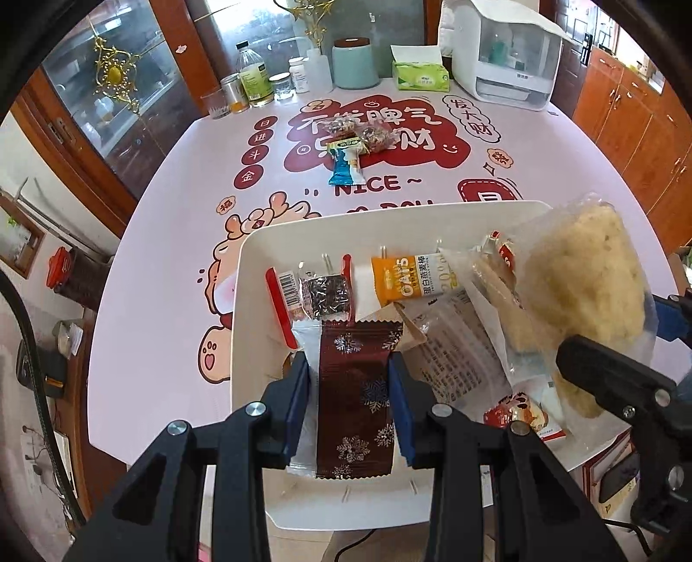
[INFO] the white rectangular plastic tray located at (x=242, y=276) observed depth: 21.2 centimeters.
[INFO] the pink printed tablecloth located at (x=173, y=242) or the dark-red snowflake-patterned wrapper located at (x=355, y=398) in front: The dark-red snowflake-patterned wrapper.
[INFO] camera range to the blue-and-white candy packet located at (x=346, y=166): 34.5 centimeters.
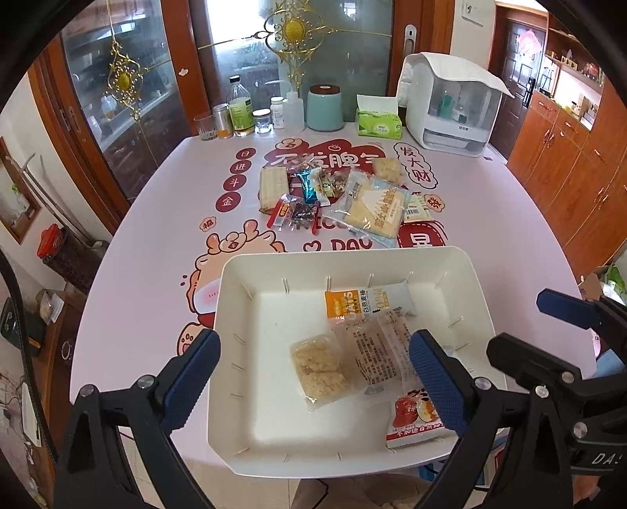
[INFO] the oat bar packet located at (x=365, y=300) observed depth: 31.3 centimeters.
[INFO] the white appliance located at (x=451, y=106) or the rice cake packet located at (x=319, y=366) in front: The rice cake packet.
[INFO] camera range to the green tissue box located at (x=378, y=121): 57.2 centimeters.
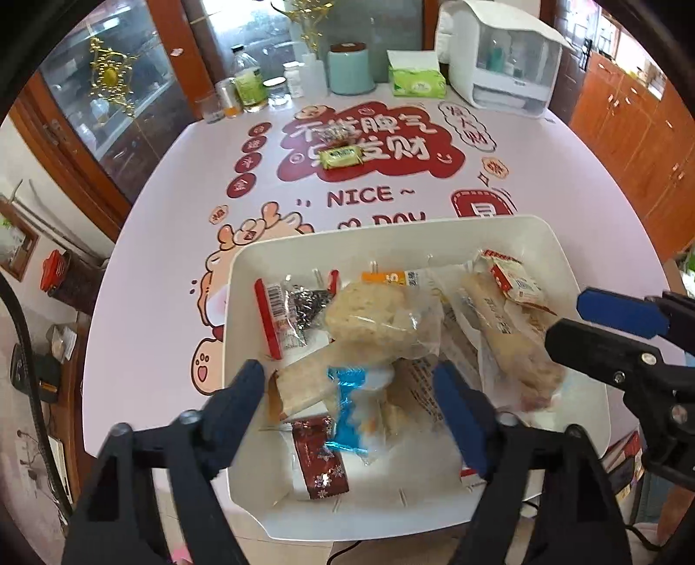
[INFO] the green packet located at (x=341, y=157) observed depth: 37.5 centimeters.
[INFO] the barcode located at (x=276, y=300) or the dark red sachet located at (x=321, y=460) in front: The dark red sachet.
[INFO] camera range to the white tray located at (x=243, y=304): 22.8 centimeters.
